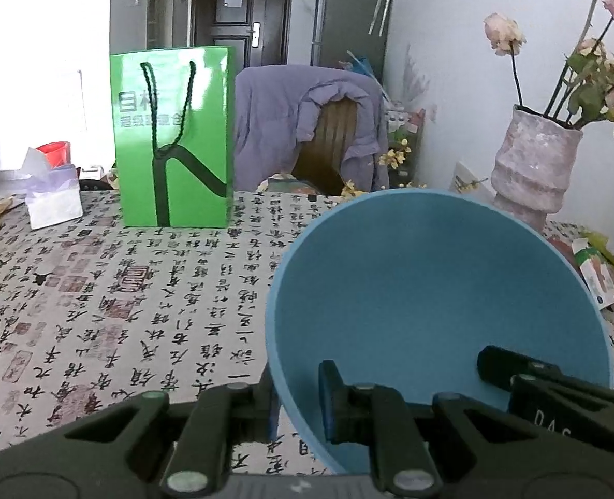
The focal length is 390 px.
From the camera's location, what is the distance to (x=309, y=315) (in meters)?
0.17

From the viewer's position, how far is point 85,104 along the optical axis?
99.20 inches

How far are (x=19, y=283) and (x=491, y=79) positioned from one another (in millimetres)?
1665

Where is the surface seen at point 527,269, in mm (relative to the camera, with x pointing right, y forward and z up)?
(118, 183, -9)

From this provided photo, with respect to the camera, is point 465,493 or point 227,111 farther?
point 227,111

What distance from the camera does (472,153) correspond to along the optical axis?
1.55 meters

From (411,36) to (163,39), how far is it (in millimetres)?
2789

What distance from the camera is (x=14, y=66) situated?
7.298 ft

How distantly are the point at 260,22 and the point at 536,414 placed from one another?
5.22 m

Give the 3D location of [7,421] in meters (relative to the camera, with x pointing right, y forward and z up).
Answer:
(-0.304, 0.275, -0.168)

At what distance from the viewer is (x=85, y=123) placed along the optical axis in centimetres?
260.3

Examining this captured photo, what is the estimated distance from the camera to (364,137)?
1216mm

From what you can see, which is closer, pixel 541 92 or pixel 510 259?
pixel 510 259

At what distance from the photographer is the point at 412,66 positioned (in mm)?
2285

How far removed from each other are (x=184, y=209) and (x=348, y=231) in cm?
47.4

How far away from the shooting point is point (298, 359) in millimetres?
154

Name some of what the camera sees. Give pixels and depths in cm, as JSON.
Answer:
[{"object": "tissue box", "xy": [53, 197], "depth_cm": 57.5}, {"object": "table", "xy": [46, 322], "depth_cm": 40.1}, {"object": "paper bag", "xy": [174, 136], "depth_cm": 54.3}, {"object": "bowl", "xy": [435, 290], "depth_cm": 21.0}]

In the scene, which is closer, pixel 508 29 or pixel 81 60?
pixel 508 29
